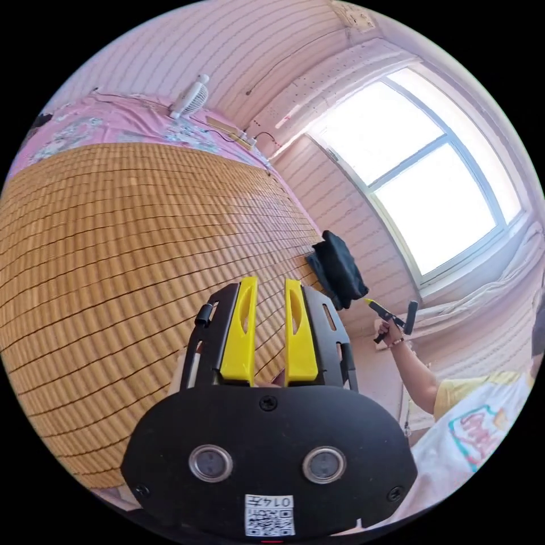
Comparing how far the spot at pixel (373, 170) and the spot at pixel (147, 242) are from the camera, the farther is the spot at pixel (373, 170).
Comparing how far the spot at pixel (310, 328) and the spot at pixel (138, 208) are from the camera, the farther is the spot at pixel (138, 208).
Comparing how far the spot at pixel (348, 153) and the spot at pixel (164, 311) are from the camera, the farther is the spot at pixel (348, 153).
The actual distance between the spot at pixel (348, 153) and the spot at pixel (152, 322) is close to 75.2 inches.
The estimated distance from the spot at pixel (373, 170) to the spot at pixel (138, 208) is 69.8 inches.
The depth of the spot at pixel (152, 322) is 8.2 inches.
